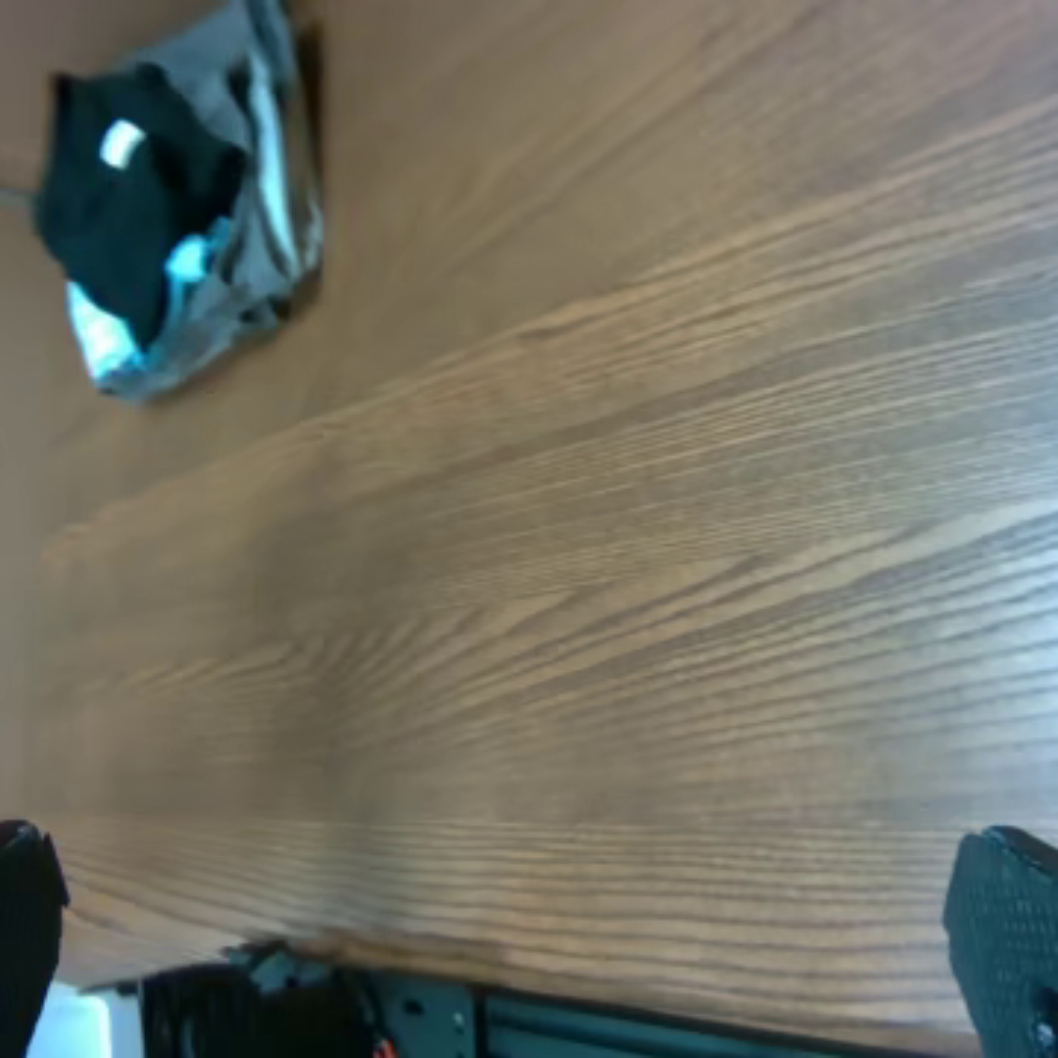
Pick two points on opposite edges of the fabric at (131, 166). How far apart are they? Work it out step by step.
Actual size ≈ 16.5 cm
Edge pixels: (68, 275), (176, 89)
Size in the image = √((176 - 68)² + (275 - 89)²) = 215 px
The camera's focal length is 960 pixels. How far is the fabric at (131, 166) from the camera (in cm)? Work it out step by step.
Depth = focal length × actual size / size in the image = 960 × 16.5 / 215 = 73.7 cm
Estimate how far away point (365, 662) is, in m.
0.623
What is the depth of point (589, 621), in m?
0.503
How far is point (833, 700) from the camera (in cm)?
40.8
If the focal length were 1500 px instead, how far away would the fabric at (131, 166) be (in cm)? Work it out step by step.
Depth = focal length × actual size / size in the image = 1500 × 16.5 / 215 = 115.1 cm
